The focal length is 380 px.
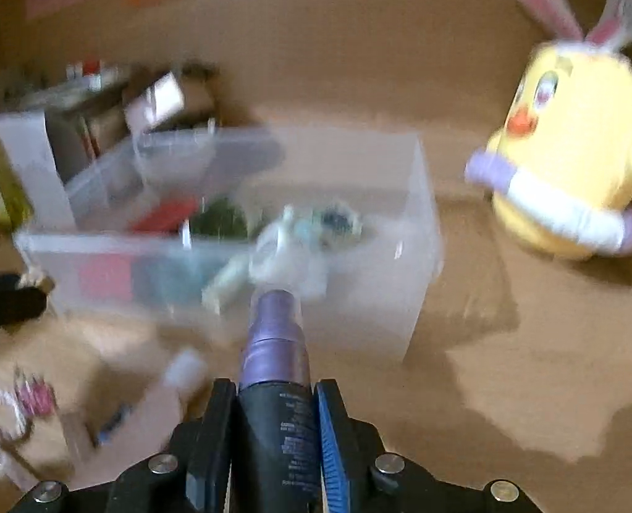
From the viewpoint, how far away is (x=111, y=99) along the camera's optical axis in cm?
33.2

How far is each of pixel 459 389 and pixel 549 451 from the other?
6.5 cm

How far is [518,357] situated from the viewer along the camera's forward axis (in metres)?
0.207

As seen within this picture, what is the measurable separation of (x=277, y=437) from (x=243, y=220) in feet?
0.575

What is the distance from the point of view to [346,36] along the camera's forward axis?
332mm

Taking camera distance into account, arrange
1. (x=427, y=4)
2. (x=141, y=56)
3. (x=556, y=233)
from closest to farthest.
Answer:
(x=556, y=233), (x=427, y=4), (x=141, y=56)

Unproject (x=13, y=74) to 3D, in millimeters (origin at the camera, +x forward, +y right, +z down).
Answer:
(370, -413, -280)

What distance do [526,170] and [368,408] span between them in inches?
7.38

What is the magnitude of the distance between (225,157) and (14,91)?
371 mm

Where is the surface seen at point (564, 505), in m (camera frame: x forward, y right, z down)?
(0.130, 0.131, 0.118)

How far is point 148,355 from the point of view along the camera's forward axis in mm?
215

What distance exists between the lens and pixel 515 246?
0.294 meters

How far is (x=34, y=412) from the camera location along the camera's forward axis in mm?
173

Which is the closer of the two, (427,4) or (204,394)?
(204,394)

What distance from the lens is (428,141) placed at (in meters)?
0.380

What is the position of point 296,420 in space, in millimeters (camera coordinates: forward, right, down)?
(98, -5, 45)

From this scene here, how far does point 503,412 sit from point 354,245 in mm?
168

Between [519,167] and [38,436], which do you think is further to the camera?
[519,167]

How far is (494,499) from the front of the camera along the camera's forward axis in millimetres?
63

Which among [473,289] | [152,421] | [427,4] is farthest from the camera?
[427,4]

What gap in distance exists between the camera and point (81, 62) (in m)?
0.382

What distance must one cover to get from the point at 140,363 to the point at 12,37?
0.537 m
